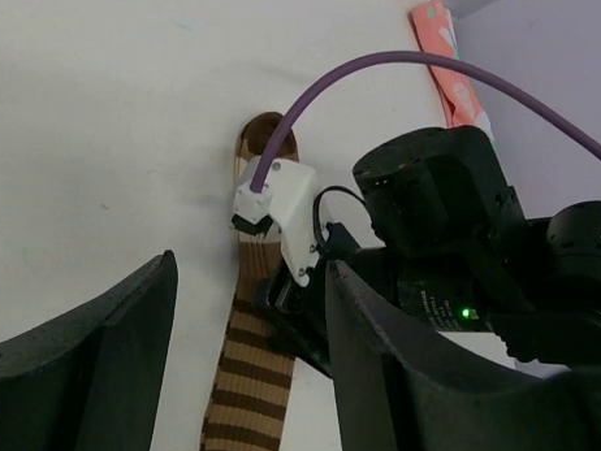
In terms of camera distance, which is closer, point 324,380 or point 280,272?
point 280,272

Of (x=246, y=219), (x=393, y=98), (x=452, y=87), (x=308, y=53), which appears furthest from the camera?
(x=452, y=87)

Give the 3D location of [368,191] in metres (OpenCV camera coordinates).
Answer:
(0.036, -0.018, 0.275)

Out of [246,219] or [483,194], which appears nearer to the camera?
[483,194]

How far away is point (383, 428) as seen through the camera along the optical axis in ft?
0.249

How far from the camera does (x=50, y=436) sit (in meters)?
0.066

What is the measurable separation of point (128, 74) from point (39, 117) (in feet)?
0.269

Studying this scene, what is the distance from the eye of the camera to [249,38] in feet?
1.604

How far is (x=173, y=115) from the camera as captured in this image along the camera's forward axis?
412 millimetres

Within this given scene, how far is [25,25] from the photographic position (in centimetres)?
33.6

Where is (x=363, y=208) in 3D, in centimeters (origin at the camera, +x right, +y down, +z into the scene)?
(6.9, -1.9, 57.0)

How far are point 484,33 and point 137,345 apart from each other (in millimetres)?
864

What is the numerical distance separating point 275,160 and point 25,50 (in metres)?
0.190

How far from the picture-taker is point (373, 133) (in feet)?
2.000

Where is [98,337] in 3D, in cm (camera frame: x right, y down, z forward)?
(-3.4, 1.9, 8.5)

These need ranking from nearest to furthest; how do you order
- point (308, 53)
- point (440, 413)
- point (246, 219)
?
point (440, 413) < point (246, 219) < point (308, 53)

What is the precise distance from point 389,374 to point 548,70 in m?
0.811

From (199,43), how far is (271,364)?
0.286 meters

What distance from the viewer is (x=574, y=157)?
0.738 meters

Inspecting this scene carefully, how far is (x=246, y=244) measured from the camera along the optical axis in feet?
1.395

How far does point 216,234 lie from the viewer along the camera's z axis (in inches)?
16.66

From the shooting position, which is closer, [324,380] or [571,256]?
[571,256]

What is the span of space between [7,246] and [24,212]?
2.4 centimetres
